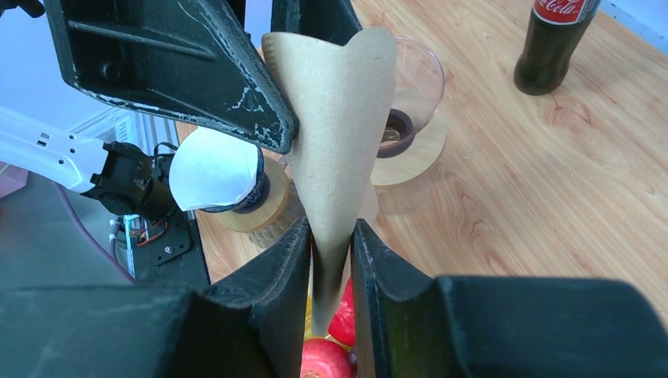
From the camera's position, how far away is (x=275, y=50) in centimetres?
10.6

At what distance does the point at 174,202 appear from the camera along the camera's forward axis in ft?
1.83

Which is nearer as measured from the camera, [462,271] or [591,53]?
[462,271]

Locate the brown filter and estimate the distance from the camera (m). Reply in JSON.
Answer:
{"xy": [341, 126], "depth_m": 0.100}

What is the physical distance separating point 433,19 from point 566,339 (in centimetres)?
65.3

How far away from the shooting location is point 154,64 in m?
0.12

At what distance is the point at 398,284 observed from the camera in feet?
0.26

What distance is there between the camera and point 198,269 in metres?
0.51

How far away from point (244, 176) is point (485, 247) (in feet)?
0.98

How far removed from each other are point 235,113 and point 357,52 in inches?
1.77

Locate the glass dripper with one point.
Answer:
(413, 117)

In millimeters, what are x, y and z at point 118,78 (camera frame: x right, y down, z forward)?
(-79, -40, 124)

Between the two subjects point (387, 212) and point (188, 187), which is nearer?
point (188, 187)

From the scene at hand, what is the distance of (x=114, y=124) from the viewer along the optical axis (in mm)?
706

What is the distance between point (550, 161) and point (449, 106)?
0.15 m

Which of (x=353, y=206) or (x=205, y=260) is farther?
(x=205, y=260)

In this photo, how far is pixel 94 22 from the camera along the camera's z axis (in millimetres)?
111

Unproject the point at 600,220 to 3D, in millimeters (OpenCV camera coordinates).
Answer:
(314, 39, 389)

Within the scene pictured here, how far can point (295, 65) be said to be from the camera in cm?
10.0
